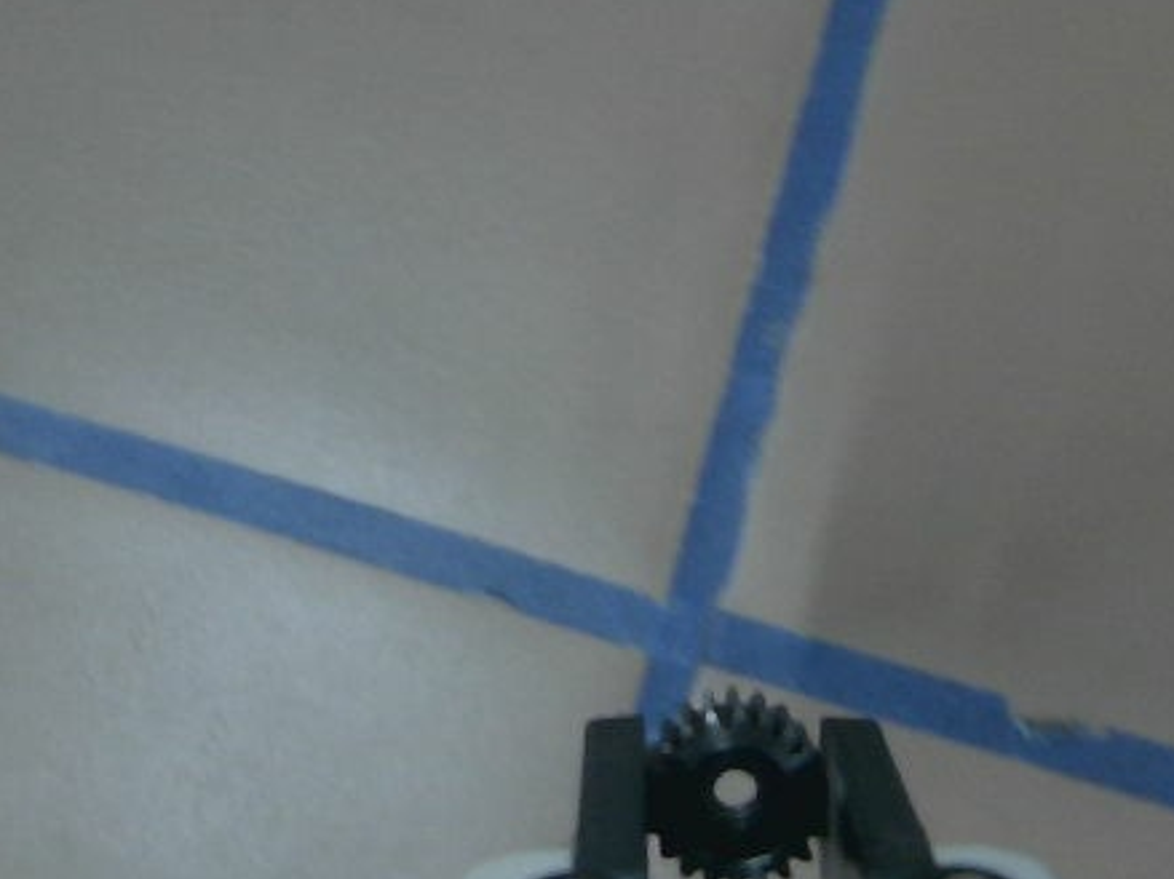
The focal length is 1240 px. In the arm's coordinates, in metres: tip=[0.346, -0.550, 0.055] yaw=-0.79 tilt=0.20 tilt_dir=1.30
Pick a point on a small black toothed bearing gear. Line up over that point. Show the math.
Small black toothed bearing gear: pixel (736, 792)
Where the gripper would land: (730, 797)
Gap right in the picture ≈ 0.001 m
Gap up in the picture ≈ 0.001 m
Picture right, in the arm's axes = (cos(yaw), sin(yaw)) = (cos(-0.79), sin(-0.79)) = (0.704, -0.710)
Picture up, in the arm's axes = (-sin(yaw), cos(yaw)) = (0.710, 0.704)
Move = gap right * picture right + gap up * picture up = 0.001 * (0.704, -0.710) + 0.001 * (0.710, 0.704) = (0.001, 0.000) m
Target = tip + move = (0.346, -0.550) + (0.001, 0.000) = (0.347, -0.550) m
Distance to move = sqrt(0.001^2 + 0.000^2) = 0.001 m
Lined up before moving (within 0.02 m)? 0.001 < 0.02, so yes
